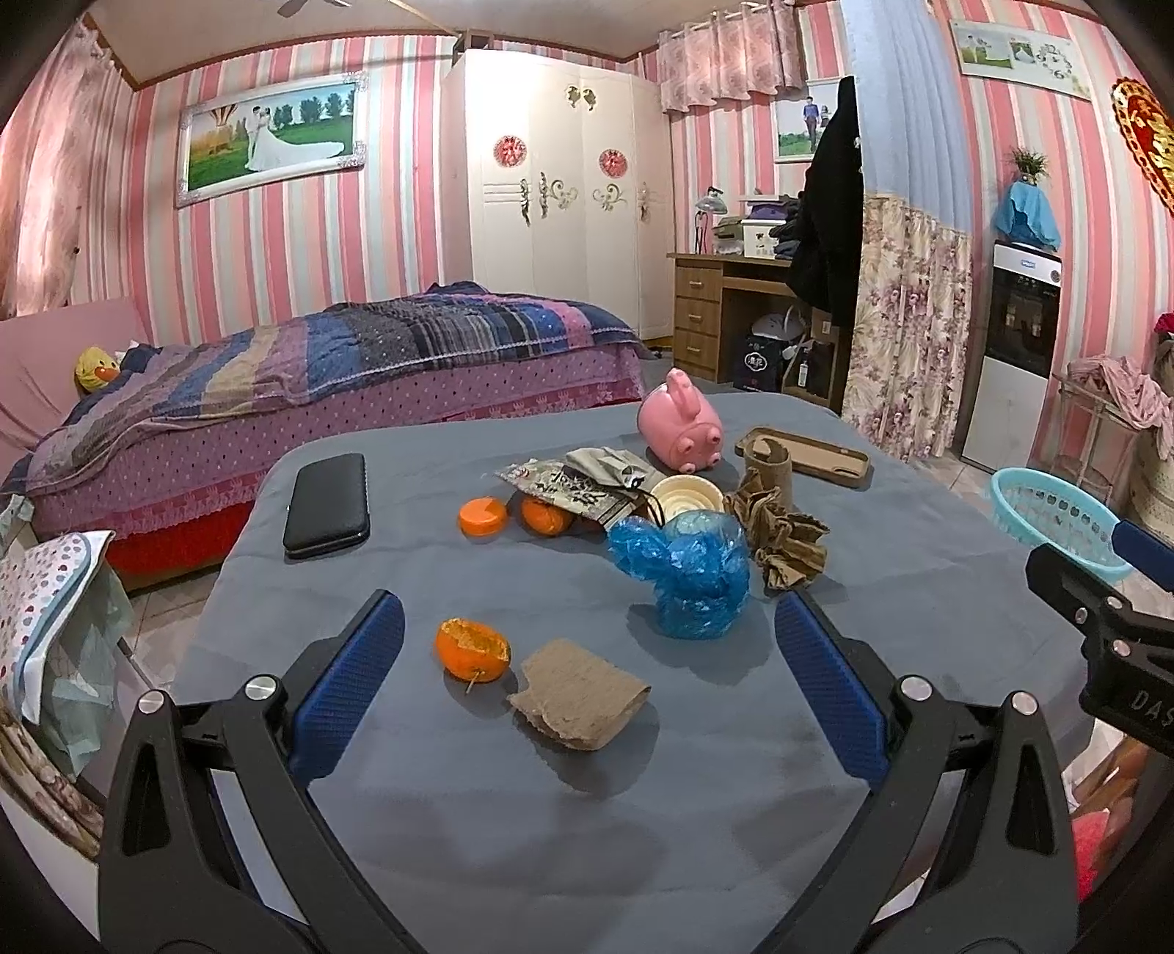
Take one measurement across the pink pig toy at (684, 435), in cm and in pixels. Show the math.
True size ≈ 9.7 cm
Endpoints: (649, 392), (711, 468)
Size in the image = √((711 - 649)² + (468 - 392)²) = 98 px
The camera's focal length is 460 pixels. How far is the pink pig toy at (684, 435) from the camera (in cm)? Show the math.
Distance = focal length · true size / size in the image = 460 · 9.7 / 98 = 45.5 cm
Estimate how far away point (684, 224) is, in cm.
296.5
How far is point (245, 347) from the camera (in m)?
1.41
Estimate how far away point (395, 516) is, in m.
0.38
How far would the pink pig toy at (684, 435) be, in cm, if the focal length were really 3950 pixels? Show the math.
Distance = focal length · true size / size in the image = 3950 · 9.7 / 98 = 391.0 cm
